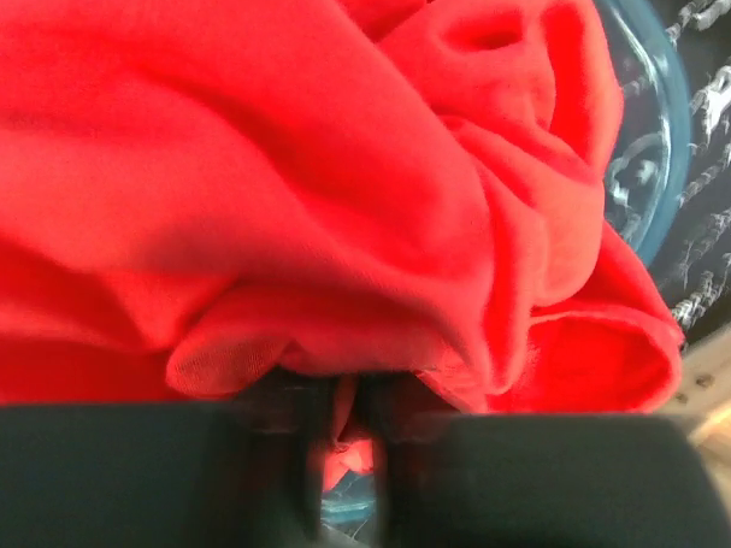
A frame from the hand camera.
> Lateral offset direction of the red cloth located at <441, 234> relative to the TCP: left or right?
right
